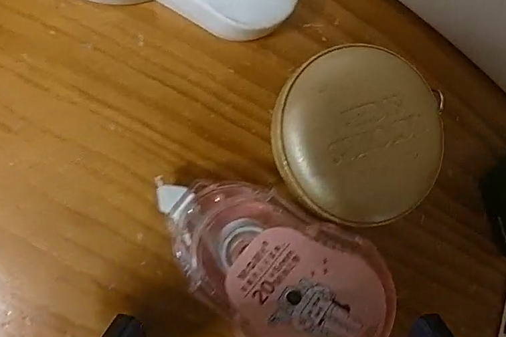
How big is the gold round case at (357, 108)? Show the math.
Real span ~ 4.8 cm
Edge pixels: (357, 43), (357, 227)
Span in the image = 227 - 43 = 184 px
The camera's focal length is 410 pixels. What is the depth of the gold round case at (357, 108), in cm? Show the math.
Depth = focal length * real span / span in the image = 410 * 4.8 / 184 = 10.7 cm
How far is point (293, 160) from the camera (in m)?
0.099
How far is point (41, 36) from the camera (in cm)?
9.7
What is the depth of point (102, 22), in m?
0.101
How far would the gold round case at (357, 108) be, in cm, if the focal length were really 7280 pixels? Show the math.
Depth = focal length * real span / span in the image = 7280 * 4.8 / 184 = 189.9 cm
